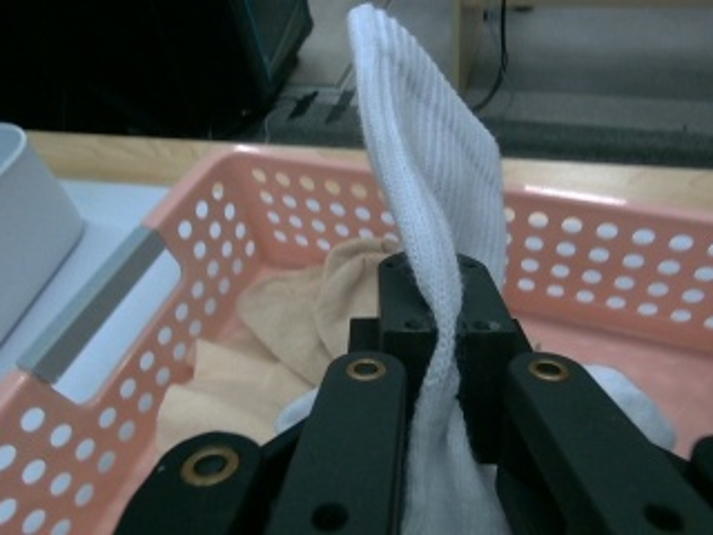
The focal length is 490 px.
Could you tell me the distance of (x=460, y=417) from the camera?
82 millimetres

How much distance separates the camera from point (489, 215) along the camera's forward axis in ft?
0.421

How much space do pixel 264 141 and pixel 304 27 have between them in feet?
2.026

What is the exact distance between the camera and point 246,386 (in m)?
0.234

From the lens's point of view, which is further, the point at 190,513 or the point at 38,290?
the point at 38,290

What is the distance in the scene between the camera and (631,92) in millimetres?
1501

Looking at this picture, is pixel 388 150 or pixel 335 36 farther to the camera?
pixel 335 36

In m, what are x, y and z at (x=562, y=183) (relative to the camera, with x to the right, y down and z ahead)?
(0.151, -0.061, 0.345)

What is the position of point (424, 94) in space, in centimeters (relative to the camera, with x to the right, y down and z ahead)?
(1.5, -3.8, 10.5)

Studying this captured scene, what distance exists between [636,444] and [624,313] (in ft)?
0.689

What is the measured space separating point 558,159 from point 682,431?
4.207 feet

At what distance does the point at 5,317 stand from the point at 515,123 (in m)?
1.452

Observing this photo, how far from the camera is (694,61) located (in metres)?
1.564

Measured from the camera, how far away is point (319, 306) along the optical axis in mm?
249

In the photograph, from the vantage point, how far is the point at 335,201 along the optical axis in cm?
26.3

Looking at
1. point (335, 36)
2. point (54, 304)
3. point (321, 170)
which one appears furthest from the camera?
point (335, 36)

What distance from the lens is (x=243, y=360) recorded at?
0.245 metres

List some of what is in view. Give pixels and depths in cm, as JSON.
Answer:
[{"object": "pink basket", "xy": [642, 253], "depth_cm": 20.9}, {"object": "white ribbed sock", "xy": [431, 210], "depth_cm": 9.0}]
